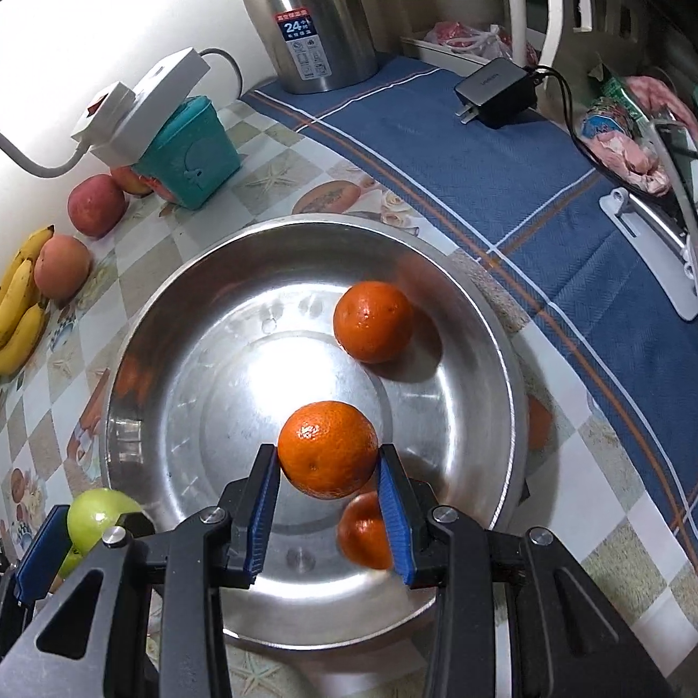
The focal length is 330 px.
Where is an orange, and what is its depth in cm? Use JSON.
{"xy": [326, 442], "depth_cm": 10.8}
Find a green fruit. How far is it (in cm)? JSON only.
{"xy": [94, 510], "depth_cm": 10.1}
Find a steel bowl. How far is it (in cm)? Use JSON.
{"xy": [234, 345], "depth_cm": 19.9}
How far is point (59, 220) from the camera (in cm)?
29.8
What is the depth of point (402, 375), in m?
0.166
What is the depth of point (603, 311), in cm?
14.1
